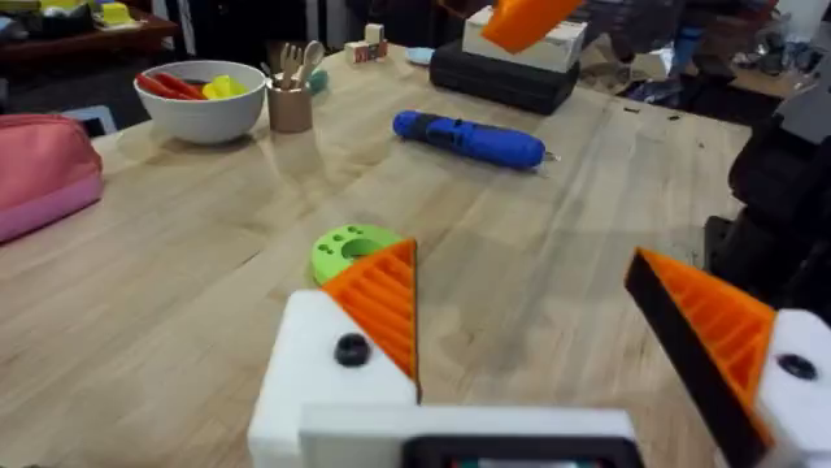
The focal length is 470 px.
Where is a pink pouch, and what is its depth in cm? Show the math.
Location: (49, 160)
Edge pixels: (51, 116), (51, 221)
Apparent size = 221 − 116 = 105 px
Real size ≈ 10.2 cm
Distance from the camera = focal length × real size / apparent size = 470 × 10.2 / 105 = 45.7 cm
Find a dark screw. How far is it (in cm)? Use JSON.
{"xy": [353, 345], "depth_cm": 13.2}
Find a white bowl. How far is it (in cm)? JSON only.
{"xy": [205, 122], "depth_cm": 55.3}
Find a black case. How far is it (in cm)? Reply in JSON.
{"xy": [529, 89], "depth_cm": 76.8}
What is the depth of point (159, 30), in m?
1.372
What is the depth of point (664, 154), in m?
0.700
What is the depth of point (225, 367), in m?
0.336
